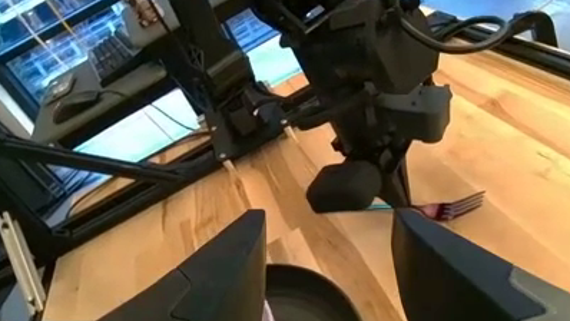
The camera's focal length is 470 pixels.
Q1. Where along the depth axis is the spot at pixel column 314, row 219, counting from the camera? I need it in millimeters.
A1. 542 mm.

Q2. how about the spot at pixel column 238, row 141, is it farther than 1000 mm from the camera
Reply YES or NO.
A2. NO.

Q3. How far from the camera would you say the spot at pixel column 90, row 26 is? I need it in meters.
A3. 3.551 m.

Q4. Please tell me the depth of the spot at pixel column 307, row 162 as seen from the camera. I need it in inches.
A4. 25.4 in.

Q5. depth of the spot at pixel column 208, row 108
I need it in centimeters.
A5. 70.1 cm.

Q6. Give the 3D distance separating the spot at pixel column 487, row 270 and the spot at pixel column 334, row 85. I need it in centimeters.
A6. 34.5 cm.

